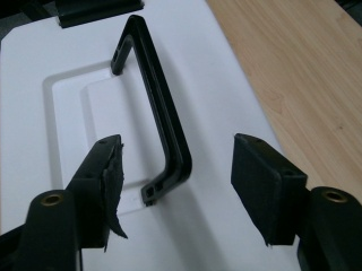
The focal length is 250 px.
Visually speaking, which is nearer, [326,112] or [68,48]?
[68,48]

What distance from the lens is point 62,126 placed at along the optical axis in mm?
164

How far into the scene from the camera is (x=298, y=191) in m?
0.07

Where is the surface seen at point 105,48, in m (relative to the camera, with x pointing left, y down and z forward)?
(0.058, -0.067, 0.183)

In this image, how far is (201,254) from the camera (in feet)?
0.42

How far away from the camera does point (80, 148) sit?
0.16 metres

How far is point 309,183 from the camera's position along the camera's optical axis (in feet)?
0.96

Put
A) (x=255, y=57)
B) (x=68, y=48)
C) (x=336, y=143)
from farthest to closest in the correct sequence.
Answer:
(x=255, y=57), (x=336, y=143), (x=68, y=48)

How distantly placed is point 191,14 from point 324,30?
0.28 m

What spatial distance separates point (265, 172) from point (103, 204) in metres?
0.05

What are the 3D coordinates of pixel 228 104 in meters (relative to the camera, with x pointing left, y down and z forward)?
(-0.030, -0.020, 0.164)

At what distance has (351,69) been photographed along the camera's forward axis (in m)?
0.35

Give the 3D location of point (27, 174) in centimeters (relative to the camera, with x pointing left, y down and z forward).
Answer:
(9.5, 2.4, 14.3)

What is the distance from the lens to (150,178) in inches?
5.69

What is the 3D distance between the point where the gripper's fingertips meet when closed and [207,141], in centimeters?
4.5

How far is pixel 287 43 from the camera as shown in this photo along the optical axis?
36.9cm

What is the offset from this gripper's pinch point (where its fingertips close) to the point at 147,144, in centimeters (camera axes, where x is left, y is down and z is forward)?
(1.9, -0.3, 4.1)

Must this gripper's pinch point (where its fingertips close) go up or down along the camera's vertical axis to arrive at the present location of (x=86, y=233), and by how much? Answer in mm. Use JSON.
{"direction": "down", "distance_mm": 21}

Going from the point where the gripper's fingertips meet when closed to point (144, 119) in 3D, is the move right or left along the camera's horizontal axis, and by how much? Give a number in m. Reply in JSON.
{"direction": "left", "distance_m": 0.022}

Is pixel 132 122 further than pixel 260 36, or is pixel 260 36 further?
pixel 260 36

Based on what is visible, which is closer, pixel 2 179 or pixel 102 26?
pixel 2 179

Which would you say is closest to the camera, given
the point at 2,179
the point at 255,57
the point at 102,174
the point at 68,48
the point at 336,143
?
the point at 102,174

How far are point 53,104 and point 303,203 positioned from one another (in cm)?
16.5

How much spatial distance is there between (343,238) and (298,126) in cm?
28.6

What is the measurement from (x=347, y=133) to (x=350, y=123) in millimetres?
15

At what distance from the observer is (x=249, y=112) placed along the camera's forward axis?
16.1 centimetres

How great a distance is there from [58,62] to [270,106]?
0.847 ft
